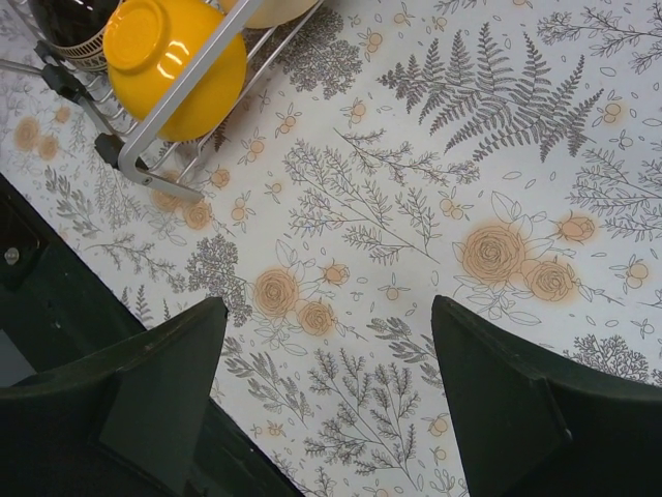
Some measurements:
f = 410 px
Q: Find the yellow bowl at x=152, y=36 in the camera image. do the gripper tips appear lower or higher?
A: Lower.
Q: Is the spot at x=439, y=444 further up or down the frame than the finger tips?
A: Down.
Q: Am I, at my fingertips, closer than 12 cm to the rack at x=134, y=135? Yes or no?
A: No.
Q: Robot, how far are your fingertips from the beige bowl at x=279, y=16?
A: 24.2 cm.
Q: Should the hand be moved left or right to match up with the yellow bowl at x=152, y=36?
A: Left.
